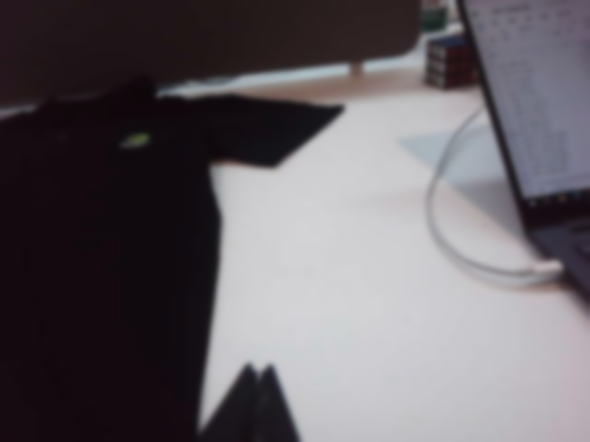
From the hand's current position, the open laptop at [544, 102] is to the right.
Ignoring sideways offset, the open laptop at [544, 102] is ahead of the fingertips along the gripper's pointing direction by 23.9 cm.
